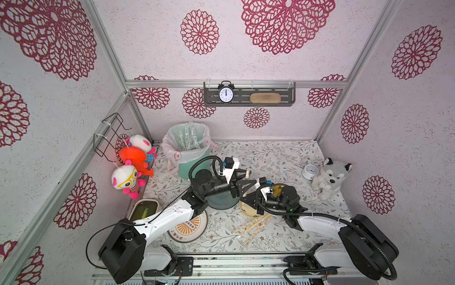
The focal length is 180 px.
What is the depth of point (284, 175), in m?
1.059
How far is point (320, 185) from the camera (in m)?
0.928
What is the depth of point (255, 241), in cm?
82.5
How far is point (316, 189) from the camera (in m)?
0.983
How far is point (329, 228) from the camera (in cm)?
52.6
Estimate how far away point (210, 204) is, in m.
0.912
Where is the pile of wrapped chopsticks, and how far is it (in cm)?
(244, 232), 84.5 cm
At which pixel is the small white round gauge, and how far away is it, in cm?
(309, 171), 103.1 cm
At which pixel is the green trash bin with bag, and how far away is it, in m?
(184, 141), 0.944 m
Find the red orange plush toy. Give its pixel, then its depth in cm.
(141, 165), 98.2 cm
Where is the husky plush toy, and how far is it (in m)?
(328, 182), 0.856 m
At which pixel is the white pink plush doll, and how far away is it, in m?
(151, 152), 1.030 m
